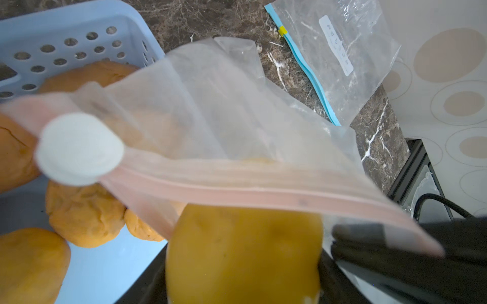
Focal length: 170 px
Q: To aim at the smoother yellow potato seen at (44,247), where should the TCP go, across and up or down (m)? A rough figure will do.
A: 0.15 meters left, then 0.03 meters down
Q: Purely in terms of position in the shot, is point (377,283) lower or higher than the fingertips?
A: lower
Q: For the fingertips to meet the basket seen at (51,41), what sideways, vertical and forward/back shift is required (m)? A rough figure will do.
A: 0.13 meters left, then 0.10 meters up, then 0.08 meters forward
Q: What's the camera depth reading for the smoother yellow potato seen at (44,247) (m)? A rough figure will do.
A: 0.13 meters
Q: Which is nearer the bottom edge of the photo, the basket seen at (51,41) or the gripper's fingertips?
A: the gripper's fingertips
